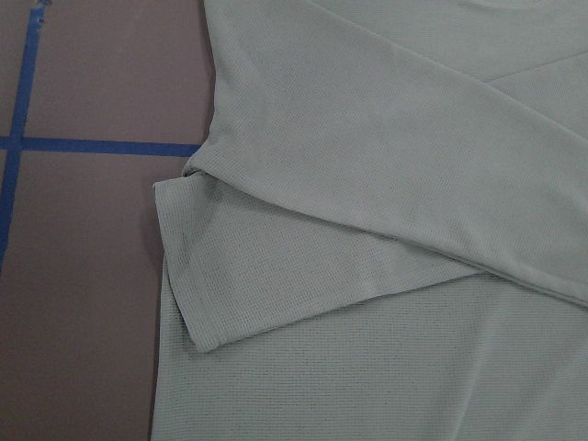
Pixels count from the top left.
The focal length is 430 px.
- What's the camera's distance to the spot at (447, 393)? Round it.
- 30 centimetres
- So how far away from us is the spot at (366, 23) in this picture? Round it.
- 36 centimetres
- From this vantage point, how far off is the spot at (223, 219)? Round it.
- 31 centimetres
